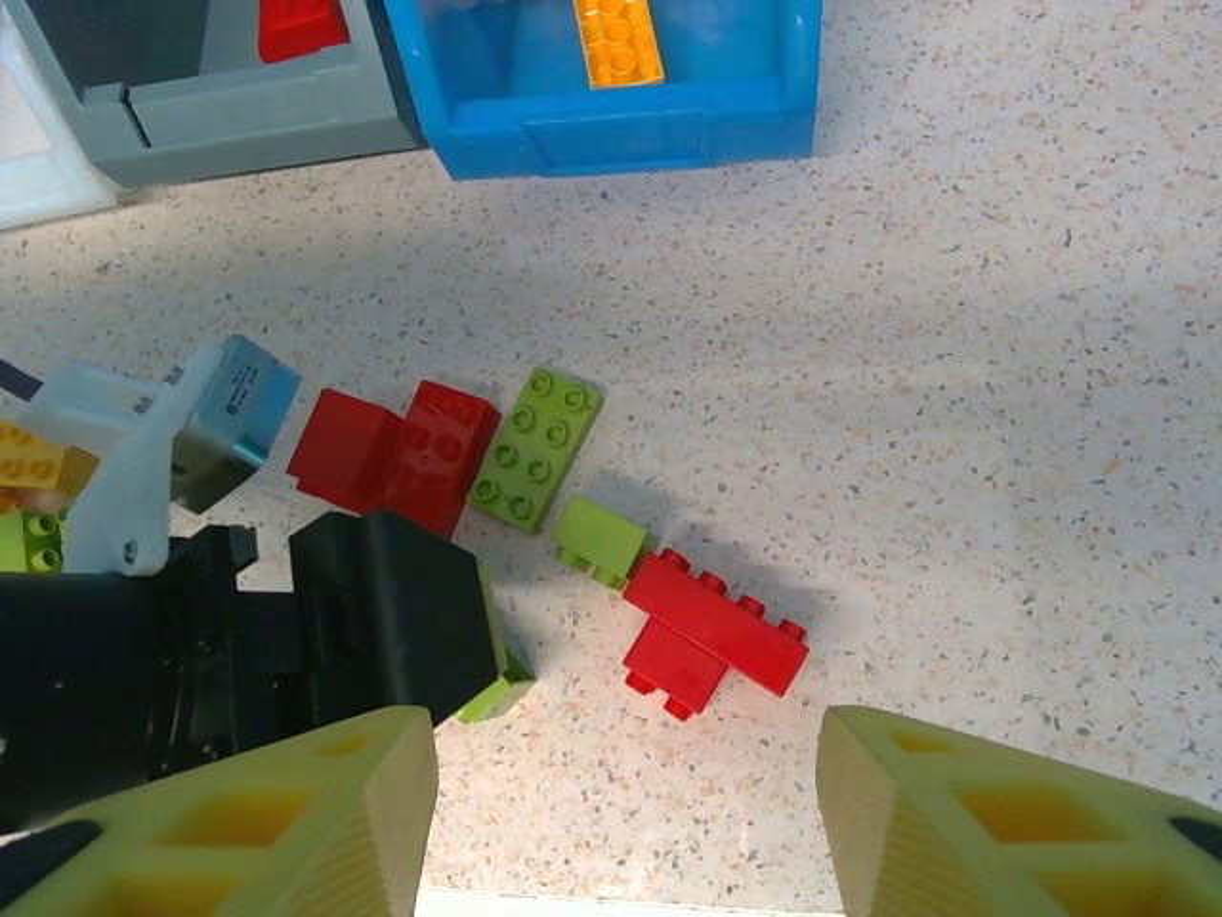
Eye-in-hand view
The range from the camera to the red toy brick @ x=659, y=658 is 10.1 in.
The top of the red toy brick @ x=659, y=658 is 1.2 in above the counter.
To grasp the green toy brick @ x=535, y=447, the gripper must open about 1.3 in.
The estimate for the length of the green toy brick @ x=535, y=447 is 2.5 in.
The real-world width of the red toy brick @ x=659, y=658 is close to 0.7 in.
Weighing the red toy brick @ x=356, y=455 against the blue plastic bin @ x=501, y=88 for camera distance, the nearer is the red toy brick.
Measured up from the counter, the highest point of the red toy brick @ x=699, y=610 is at 1.2 in.
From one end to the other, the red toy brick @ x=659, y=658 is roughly 1.2 in.
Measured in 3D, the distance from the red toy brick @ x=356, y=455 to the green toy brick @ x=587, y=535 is 3.9 in.
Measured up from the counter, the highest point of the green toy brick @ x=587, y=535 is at 1.2 in.
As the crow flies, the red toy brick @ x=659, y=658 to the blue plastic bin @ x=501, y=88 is 10.4 in.
